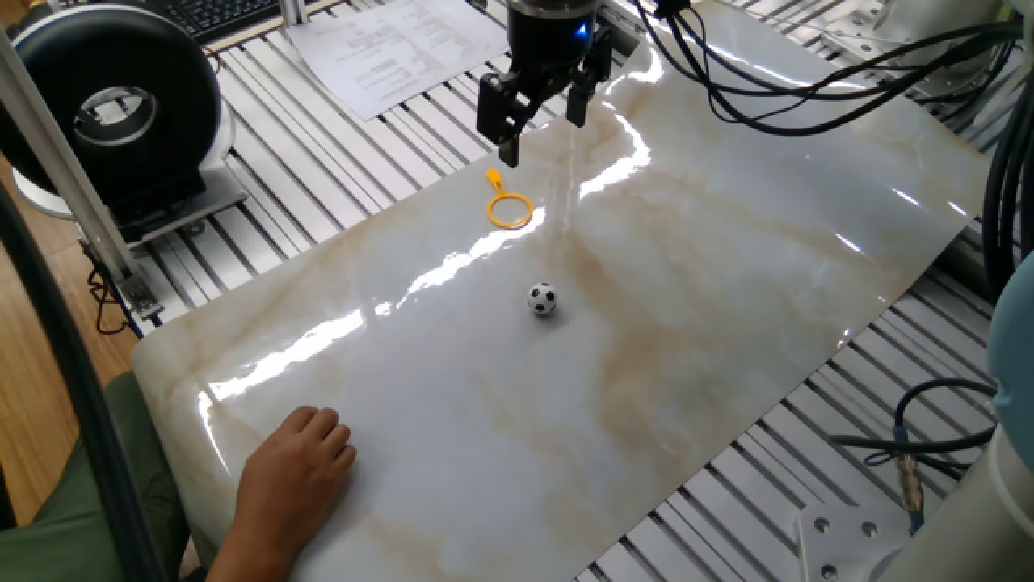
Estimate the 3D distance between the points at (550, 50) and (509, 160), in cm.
12.6
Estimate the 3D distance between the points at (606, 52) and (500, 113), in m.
0.131
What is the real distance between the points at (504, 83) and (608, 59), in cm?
13.3
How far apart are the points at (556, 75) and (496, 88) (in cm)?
7.1
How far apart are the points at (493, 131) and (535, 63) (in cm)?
6.9
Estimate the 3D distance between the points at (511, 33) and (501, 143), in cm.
10.4
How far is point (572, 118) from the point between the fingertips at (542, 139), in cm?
4.4
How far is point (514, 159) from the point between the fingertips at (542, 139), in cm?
4.7
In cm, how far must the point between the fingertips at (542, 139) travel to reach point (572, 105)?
4.8
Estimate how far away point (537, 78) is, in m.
0.665
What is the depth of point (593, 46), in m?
0.701
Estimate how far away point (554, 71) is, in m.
0.676
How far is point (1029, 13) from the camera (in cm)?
36.0
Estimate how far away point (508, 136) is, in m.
0.697
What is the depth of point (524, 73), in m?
0.651
